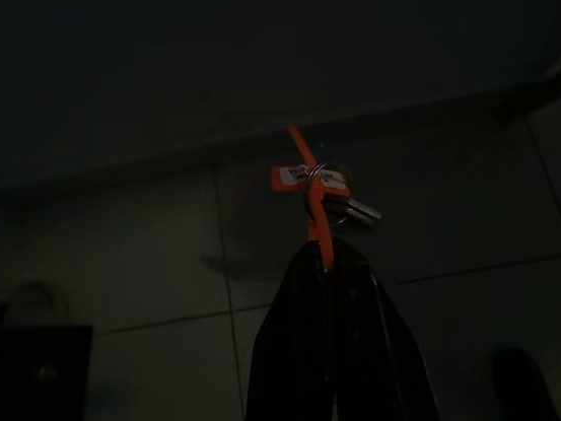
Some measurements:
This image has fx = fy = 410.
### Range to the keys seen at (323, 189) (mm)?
121mm

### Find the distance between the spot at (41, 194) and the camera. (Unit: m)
0.811m

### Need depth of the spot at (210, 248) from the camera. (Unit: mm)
719mm

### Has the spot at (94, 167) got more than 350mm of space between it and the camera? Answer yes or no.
yes

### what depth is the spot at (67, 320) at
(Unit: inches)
29.2in

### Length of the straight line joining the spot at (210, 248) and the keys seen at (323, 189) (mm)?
617mm

